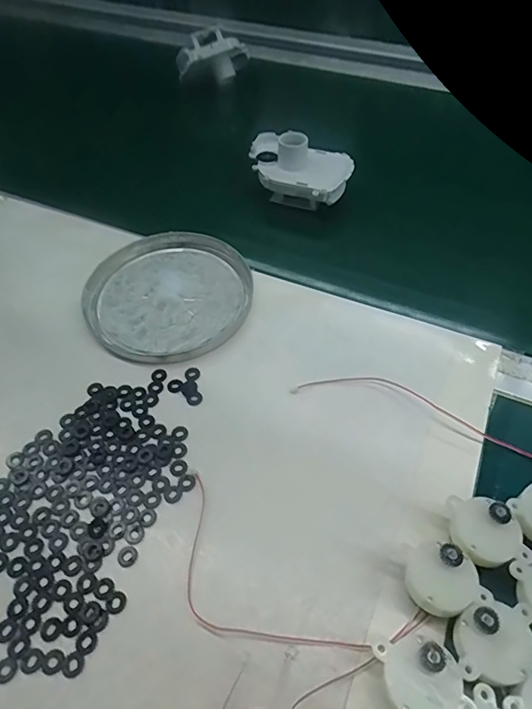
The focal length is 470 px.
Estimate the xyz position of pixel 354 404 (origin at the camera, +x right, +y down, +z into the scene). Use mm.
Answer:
(59, 34, 315)

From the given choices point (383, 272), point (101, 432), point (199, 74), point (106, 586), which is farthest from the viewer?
point (383, 272)

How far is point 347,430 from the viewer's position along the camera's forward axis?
0.997 ft

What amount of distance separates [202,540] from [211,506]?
19 mm

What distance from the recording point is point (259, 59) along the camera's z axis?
0.644 m

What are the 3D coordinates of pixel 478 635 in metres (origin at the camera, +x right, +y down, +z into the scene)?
(0.095, 0.126, 0.210)

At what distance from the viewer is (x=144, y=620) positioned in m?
0.238

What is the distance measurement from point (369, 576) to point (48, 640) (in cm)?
16.6

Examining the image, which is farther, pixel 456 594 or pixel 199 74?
pixel 199 74

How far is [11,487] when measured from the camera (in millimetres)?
282

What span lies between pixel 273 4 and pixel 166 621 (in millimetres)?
1153

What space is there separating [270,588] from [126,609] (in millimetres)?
74

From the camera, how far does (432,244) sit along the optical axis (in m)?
0.762

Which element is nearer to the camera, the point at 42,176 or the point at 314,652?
the point at 314,652

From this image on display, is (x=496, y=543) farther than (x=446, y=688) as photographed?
Yes

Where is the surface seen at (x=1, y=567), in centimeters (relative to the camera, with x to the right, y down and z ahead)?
(-14.3, 11.6, 25.4)

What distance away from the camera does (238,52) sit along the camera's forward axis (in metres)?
0.609

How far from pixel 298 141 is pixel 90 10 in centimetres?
51.0

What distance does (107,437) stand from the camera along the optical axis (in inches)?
11.80

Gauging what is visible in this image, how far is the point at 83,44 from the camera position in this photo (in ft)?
2.231

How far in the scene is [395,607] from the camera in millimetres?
239

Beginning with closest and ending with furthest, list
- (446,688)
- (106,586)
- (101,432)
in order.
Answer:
1. (446,688)
2. (106,586)
3. (101,432)

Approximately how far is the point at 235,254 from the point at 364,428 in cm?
18.5
